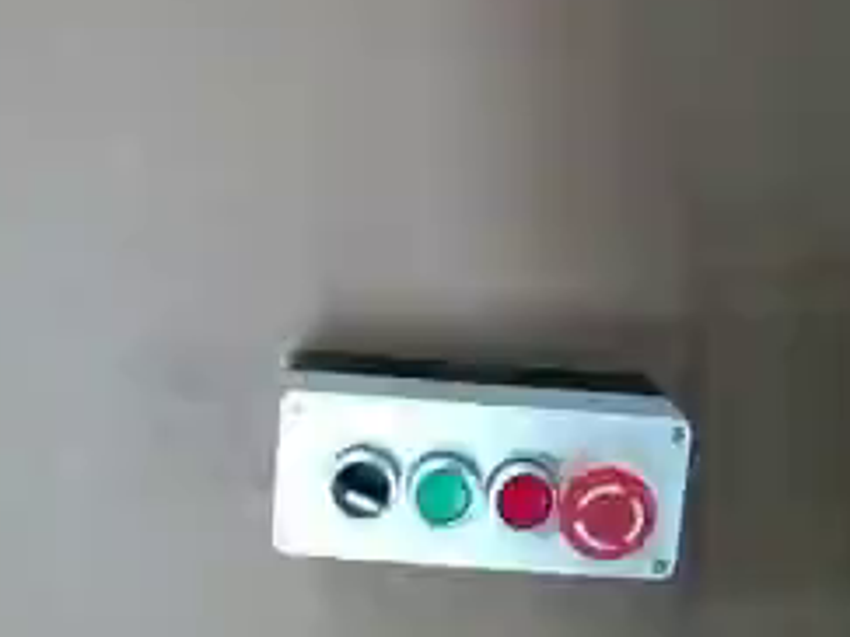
I'm curious how wide the control box located at <522, 470> is.
80 mm

Ignore everything else; how wide is the red button located at <610, 512>?
38 mm

How long is the control box located at <522, 470>, measured along its longest visible side?
169 mm

Give the depth of the red button located at <610, 512> relative to the camera.
544 mm

